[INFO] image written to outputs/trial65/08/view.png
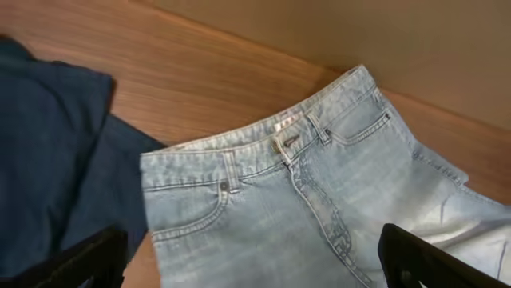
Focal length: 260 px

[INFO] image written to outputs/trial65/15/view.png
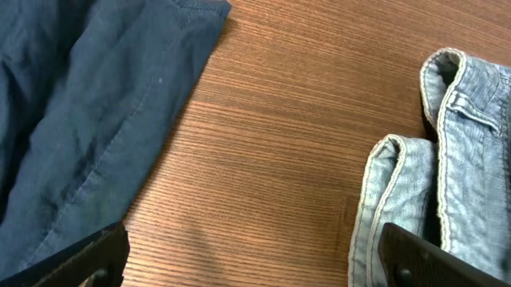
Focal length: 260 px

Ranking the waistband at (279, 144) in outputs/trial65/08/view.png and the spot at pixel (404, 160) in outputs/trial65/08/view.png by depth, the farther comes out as the spot at pixel (404, 160) in outputs/trial65/08/view.png.
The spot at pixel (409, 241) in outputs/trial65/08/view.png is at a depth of 3.1 inches.
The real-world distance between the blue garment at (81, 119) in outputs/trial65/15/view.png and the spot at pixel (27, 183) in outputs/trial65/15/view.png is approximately 1.6 inches.
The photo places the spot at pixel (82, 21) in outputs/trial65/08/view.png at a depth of 12.1 inches.
